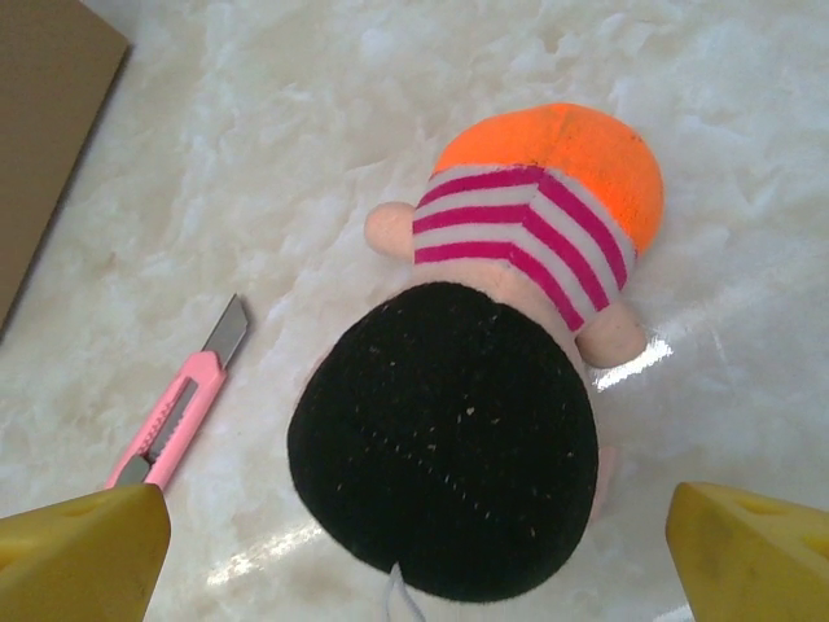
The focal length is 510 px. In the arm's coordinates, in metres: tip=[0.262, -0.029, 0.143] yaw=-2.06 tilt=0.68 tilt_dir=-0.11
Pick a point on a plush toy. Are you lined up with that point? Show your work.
Plush toy: at (444, 454)
Spot straight below the gripper: (464, 478)
Offset right in the picture ≈ -0.005 m
Offset up in the picture ≈ 0.007 m
Picture right, in the arm's axes = (cos(yaw), sin(yaw)) = (cos(-2.06), sin(-2.06)) = (-0.470, -0.883)
Picture up, in the arm's axes = (-sin(yaw), cos(yaw)) = (0.883, -0.470)
Move = offset right · picture right + offset up · picture up = -0.005 · (-0.470, -0.883) + 0.007 · (0.883, -0.470) = (0.009, 0.001) m
Goal = tip + move = (0.262, -0.029) + (0.009, 0.001) = (0.271, -0.028) m
Distance to move = √(0.009² + 0.001²) = 0.009 m
Lined up (within 0.02 m)? 0.009 < 0.02, so yes
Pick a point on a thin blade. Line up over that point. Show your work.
Thin blade: at (226, 337)
Spot straight below the gripper: (464, 478)
Offset right in the picture ≈ -0.139 m
Offset up in the picture ≈ 0.054 m
Picture right, in the arm's axes = (cos(yaw), sin(yaw)) = (cos(-2.06), sin(-2.06)) = (-0.470, -0.883)
Picture up, in the arm's axes = (-sin(yaw), cos(yaw)) = (0.883, -0.470)
Move = offset right · picture right + offset up · picture up = -0.139 · (-0.470, -0.883) + 0.054 · (0.883, -0.470) = (0.113, 0.097) m
Goal = tip + move = (0.262, -0.029) + (0.113, 0.097) = (0.375, 0.068) m
Distance to move = √(0.113² + 0.097²) = 0.149 m
Lined up before moving (within 0.02 m)? 0.149 ≥ 0.02, so no
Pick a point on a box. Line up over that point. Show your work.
Box: at (61, 55)
Spot straight below the gripper: (464, 478)
Offset right in the picture ≈ -0.230 m
Offset up in the picture ≈ 0.211 m
Picture right, in the arm's axes = (cos(yaw), sin(yaw)) = (cos(-2.06), sin(-2.06)) = (-0.470, -0.883)
Picture up, in the arm's axes = (-sin(yaw), cos(yaw)) = (0.883, -0.470)
Move = offset right · picture right + offset up · picture up = -0.230 · (-0.470, -0.883) + 0.211 · (0.883, -0.470) = (0.294, 0.104) m
Goal = tip + move = (0.262, -0.029) + (0.294, 0.104) = (0.556, 0.075) m
Distance to move = √(0.294² + 0.104²) = 0.312 m
Lined up before moving (within 0.02 m)? 0.312 ≥ 0.02, so no
